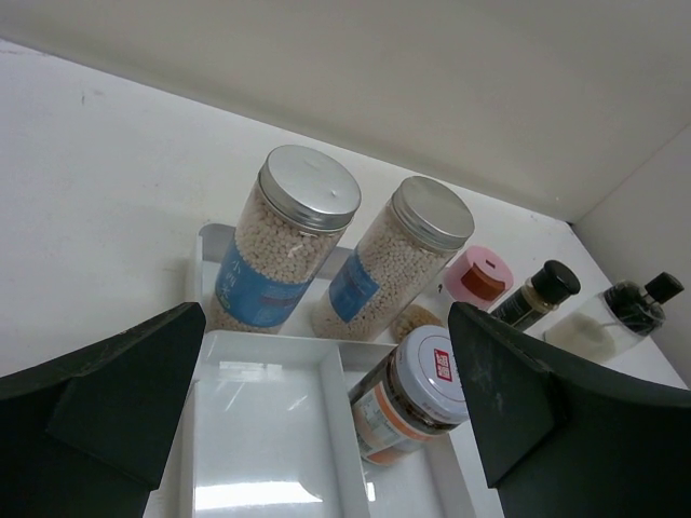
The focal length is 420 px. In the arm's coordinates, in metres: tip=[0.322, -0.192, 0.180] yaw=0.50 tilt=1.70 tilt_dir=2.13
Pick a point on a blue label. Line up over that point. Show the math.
Blue label: at (351, 288)
Where the gripper would land: (206, 475)
Offset right in the image ≈ 0.062 m
Offset up in the image ≈ 0.119 m
Image right, in the arm's axes = (cos(yaw), sin(yaw)) = (cos(0.50), sin(0.50)) = (0.878, 0.479)
Image up, in the arm's axes = (-sin(yaw), cos(yaw)) = (-0.479, 0.878)
Move = offset right · image right + offset up · image up = 0.062 · (0.878, 0.479) + 0.119 · (-0.479, 0.878) = (-0.003, 0.134) m
Goal = tip + move = (0.322, -0.192) + (-0.003, 0.134) = (0.319, -0.058) m
Distance to move = √((-0.003)² + 0.134²) = 0.134 m
Lined up before the move (within 0.02 m)? 0.134 ≥ 0.02, so no
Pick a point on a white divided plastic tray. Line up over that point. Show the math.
White divided plastic tray: at (270, 445)
Where the gripper would land: (206, 475)
Offset right in the image ≈ 0.037 m
Offset up in the image ≈ 0.026 m
Image right, in the arm's axes = (cos(yaw), sin(yaw)) = (cos(0.50), sin(0.50)) = (0.878, 0.479)
Image up, in the arm's axes = (-sin(yaw), cos(yaw)) = (-0.479, 0.878)
Move = offset right · image right + offset up · image up = 0.037 · (0.878, 0.479) + 0.026 · (-0.479, 0.878) = (0.020, 0.041) m
Goal = tip + move = (0.322, -0.192) + (0.020, 0.041) = (0.342, -0.151) m
Distance to move = √(0.020² + 0.041²) = 0.046 m
Lined up before the move (within 0.02 m)? 0.046 ≥ 0.02, so no
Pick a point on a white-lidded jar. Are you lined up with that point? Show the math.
White-lidded jar: at (408, 401)
Where the gripper would land: (206, 475)
Offset right in the image ≈ 0.091 m
Offset up in the image ≈ 0.029 m
Image right, in the arm's axes = (cos(yaw), sin(yaw)) = (cos(0.50), sin(0.50)) = (0.878, 0.479)
Image up, in the arm's axes = (-sin(yaw), cos(yaw)) = (-0.479, 0.878)
Move = offset right · image right + offset up · image up = 0.091 · (0.878, 0.479) + 0.029 · (-0.479, 0.878) = (0.066, 0.069) m
Goal = tip + move = (0.322, -0.192) + (0.066, 0.069) = (0.388, -0.123) m
Distance to move = √(0.066² + 0.069²) = 0.095 m
Lined up (within 0.02 m)? 0.095 ≥ 0.02, so no
